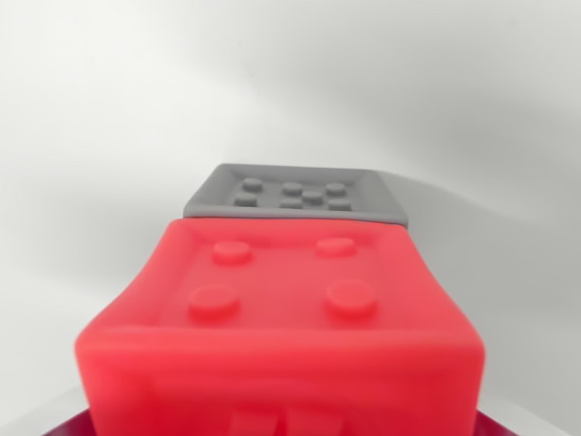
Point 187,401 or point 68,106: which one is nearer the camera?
point 187,401

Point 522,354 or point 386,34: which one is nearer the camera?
point 386,34

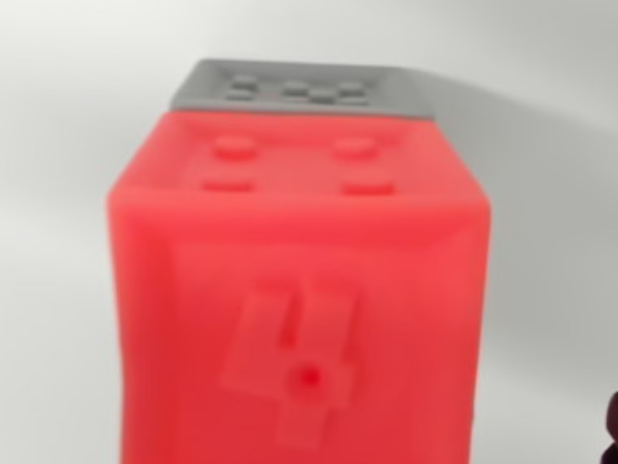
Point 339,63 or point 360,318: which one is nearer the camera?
point 360,318

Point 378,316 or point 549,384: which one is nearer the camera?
point 378,316

